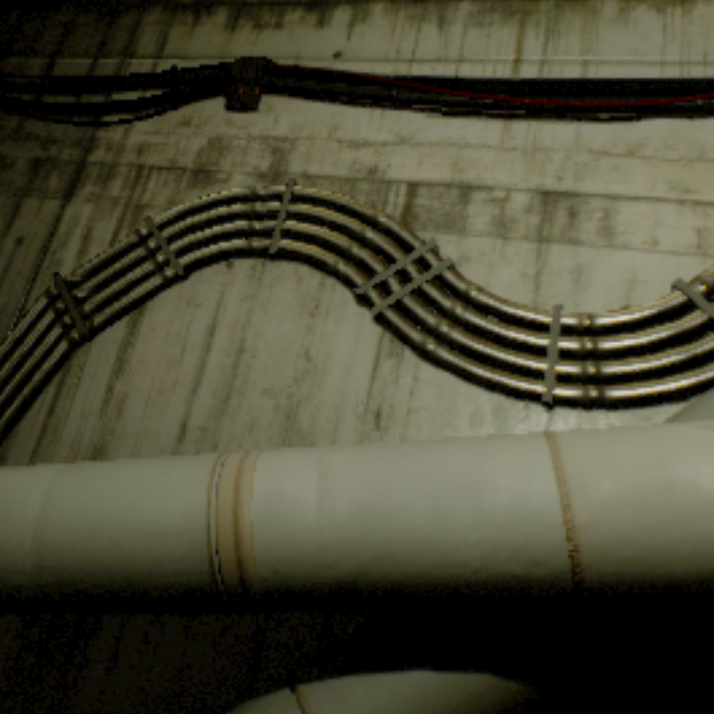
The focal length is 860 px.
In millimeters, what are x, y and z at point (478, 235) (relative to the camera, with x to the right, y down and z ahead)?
(568, -623, 4381)

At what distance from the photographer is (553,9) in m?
4.83

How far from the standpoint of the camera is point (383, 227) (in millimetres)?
4397

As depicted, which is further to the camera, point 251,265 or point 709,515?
point 251,265

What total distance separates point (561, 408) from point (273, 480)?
165 cm

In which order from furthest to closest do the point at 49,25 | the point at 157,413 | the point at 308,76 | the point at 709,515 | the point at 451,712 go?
the point at 49,25 > the point at 308,76 > the point at 157,413 > the point at 451,712 > the point at 709,515

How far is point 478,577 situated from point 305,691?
0.79 metres

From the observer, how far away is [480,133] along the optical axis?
15.1ft

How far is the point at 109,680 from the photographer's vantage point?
12.7 feet

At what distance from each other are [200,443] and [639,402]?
1922 mm

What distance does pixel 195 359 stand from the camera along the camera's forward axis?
14.3 feet

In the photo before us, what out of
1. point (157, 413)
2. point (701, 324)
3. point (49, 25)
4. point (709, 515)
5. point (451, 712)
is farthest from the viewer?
point (49, 25)

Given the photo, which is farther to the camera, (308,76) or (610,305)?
(308,76)

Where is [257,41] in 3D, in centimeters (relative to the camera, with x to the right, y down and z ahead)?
(-61, -197, 512)

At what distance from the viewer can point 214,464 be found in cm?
291

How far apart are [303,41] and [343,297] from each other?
177cm

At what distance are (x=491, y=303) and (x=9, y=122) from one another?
3.32m

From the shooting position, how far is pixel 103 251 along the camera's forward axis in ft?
15.1

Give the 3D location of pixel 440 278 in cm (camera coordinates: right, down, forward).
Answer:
(37, -40, 425)

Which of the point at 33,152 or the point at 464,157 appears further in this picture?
the point at 33,152

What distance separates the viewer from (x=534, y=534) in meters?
2.65

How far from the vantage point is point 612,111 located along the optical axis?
4.47 metres

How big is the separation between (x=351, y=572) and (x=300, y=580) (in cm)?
16
